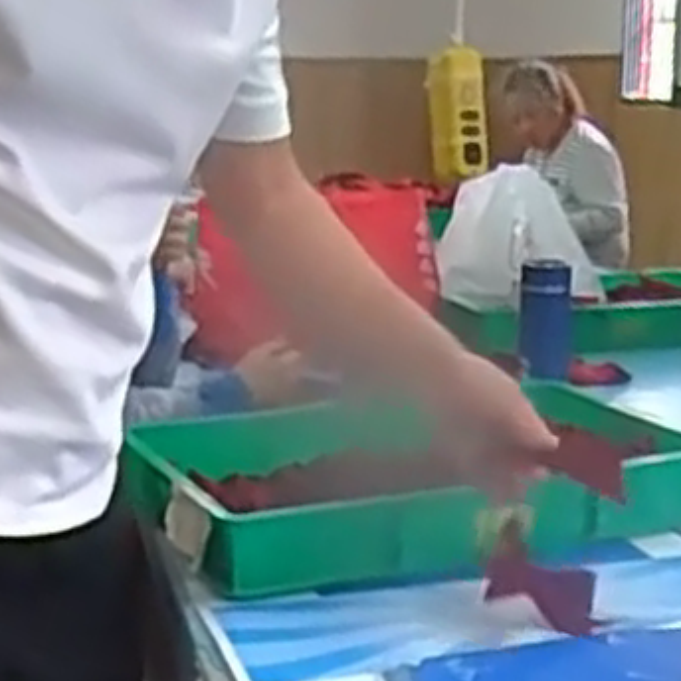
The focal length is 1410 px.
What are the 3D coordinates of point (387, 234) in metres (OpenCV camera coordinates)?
(0.079, -0.177, 2.400)

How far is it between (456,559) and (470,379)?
8.19 inches

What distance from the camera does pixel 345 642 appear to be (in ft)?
3.68

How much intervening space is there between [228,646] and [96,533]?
0.15 meters

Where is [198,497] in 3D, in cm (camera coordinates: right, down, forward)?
(-12.8, 14.3, 127.9)

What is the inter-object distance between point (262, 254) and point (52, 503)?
30.1 centimetres

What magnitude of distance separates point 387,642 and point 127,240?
37.6 cm

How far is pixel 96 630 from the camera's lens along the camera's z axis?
118.8 cm

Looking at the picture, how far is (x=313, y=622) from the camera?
1.19 meters

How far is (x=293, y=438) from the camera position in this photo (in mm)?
1543

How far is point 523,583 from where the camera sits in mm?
1125

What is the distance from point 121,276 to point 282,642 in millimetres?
316

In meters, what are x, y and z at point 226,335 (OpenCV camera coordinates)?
(-0.196, -0.007, 2.471)

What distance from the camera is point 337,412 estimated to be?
1.55 metres

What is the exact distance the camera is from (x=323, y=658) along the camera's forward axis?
1081 mm

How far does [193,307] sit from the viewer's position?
2.47 metres

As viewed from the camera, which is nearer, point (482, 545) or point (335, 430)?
point (482, 545)

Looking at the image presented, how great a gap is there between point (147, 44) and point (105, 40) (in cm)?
4.3

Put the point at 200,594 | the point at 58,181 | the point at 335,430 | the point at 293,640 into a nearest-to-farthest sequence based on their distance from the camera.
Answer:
the point at 58,181, the point at 293,640, the point at 200,594, the point at 335,430

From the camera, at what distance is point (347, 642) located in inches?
44.09

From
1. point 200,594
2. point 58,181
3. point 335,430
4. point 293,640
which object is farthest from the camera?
point 335,430

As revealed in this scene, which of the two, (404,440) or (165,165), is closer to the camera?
(165,165)

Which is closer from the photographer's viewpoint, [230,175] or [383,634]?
[383,634]
